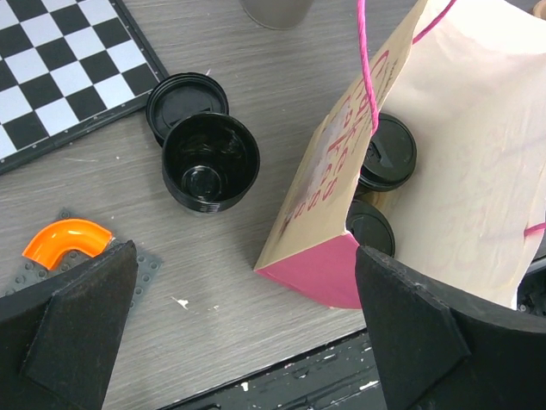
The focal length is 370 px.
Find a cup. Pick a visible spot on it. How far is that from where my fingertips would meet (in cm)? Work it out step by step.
Where the fingertips would meet: at (245, 253), depth ~ 14.9 cm
Cup: at (209, 148), depth ~ 40.1 cm
Ahead = object depth - fingertip depth = 40.1 - 14.9 = 25.2 cm
Right of the fingertips ~ -4.2 cm
Down from the fingertips ~ -8.3 cm
Straight-line distance = sqrt(ahead**2 + right**2 + down**2) = sqrt(25.2**2 + (-4.2)**2 + (-8.3)**2) = 26.9 cm
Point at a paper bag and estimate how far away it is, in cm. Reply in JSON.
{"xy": [473, 85], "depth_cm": 32.8}
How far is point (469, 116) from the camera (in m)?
0.344
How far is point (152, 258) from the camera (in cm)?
42.6
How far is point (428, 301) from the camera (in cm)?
8.9
